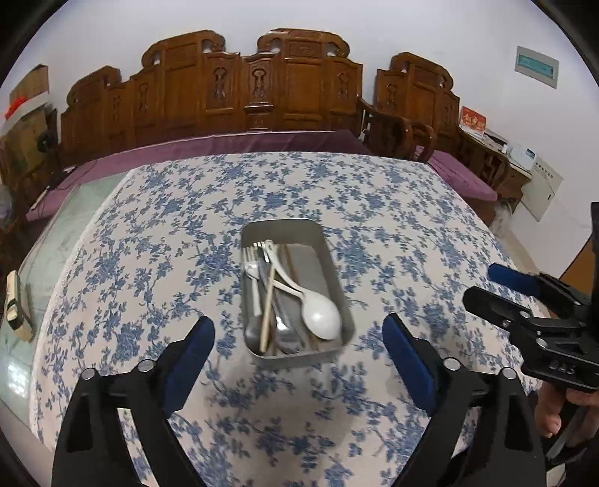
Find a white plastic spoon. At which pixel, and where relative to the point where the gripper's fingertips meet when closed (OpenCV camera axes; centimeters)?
(321, 318), offset (2.6, 4.0, 13.0)

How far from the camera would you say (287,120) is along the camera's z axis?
1.142 m

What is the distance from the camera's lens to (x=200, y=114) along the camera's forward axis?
3.401 feet

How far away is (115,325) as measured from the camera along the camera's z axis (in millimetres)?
254

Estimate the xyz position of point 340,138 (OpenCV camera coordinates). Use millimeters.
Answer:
(219, -620, 1107)

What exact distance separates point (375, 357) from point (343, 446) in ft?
0.405

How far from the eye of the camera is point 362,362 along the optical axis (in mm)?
263

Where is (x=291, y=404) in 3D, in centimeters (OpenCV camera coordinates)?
(-0.9, 16.9, 22.3)

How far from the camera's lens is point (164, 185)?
1.678 ft

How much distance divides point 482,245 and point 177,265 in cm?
67.3

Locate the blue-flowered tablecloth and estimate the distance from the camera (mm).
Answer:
(150,262), 341 mm

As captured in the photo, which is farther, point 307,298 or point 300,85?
point 300,85

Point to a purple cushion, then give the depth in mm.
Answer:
[225,144], 981 mm

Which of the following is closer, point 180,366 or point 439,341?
point 180,366

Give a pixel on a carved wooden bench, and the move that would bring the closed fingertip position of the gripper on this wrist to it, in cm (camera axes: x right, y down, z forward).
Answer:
(262, 94), offset (-20.2, -92.3, 90.7)

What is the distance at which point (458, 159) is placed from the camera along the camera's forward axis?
1.263 metres

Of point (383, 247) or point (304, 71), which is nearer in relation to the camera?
point (383, 247)

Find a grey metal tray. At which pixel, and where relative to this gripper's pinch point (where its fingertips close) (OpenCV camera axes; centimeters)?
(331, 264), offset (4.5, -2.2, 18.3)

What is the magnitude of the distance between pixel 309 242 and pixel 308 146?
31.22 inches

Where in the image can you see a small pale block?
(15, 304)

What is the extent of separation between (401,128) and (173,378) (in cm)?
99.9

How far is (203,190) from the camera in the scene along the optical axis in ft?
1.636

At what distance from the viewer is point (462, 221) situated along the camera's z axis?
0.507m
